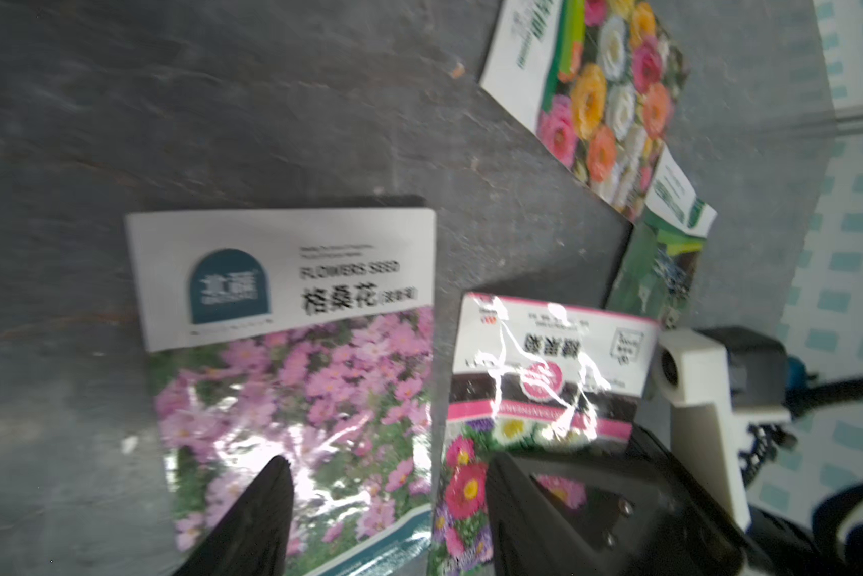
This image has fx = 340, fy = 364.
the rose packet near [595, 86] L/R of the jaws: Right.
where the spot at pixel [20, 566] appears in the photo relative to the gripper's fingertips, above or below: Below.
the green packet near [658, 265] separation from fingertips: 12.0 inches.
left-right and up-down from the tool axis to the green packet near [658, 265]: 9.0 inches to the right, then 1.0 inches down.
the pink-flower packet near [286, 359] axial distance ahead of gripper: 1.8 inches.
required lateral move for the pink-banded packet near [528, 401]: Right.
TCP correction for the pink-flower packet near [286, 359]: 1.6 inches to the left, then 0.1 inches up.
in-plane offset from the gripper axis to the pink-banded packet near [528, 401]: 3.2 inches to the right, then 2.1 inches down.
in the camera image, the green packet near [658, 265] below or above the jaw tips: Above.
